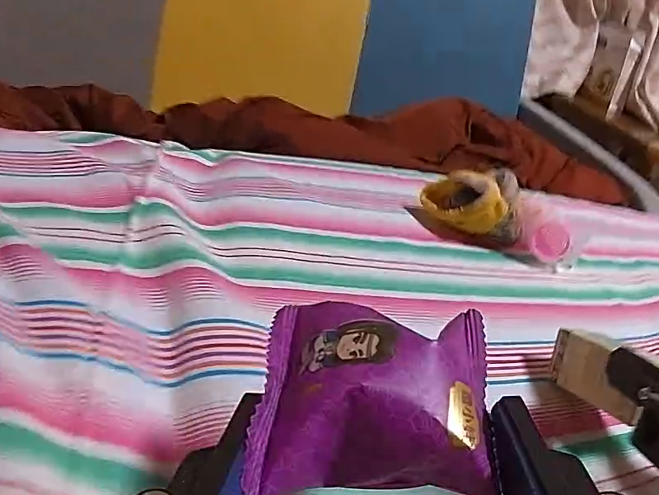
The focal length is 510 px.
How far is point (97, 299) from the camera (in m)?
0.222
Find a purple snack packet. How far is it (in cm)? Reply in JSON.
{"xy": [372, 409], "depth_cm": 9.5}
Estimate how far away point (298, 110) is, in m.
0.458
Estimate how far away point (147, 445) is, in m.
0.174
